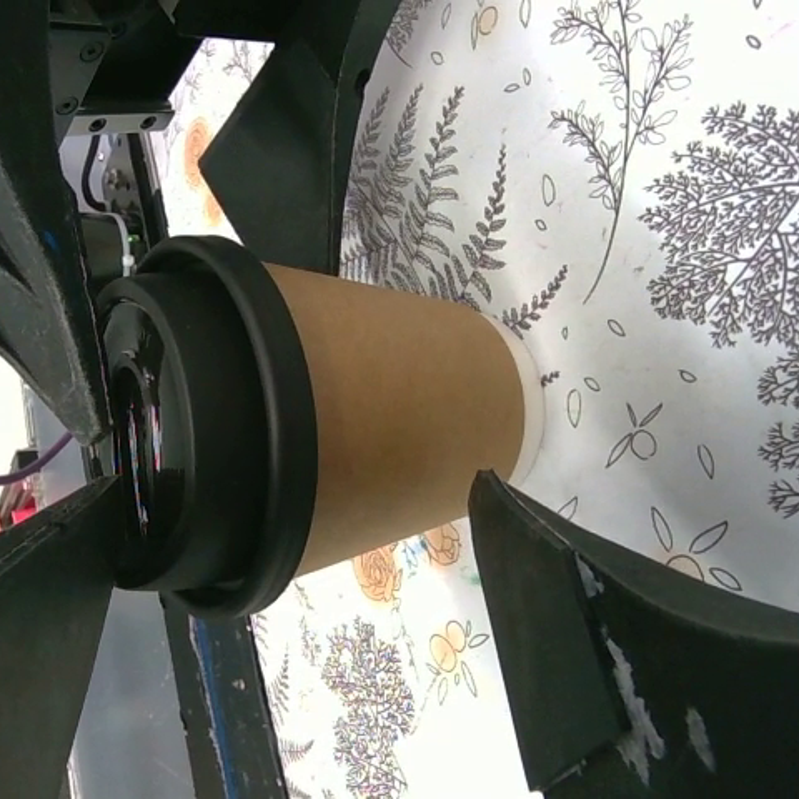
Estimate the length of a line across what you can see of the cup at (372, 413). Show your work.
Actual span ≈ 11.1 cm
Edge pixels: (117, 433), (542, 400)
Apparent span = √((542 - 117)² + (433 - 400)²) = 426 px
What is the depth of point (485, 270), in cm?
19.8
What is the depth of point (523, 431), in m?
0.175
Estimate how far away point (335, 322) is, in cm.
13.4
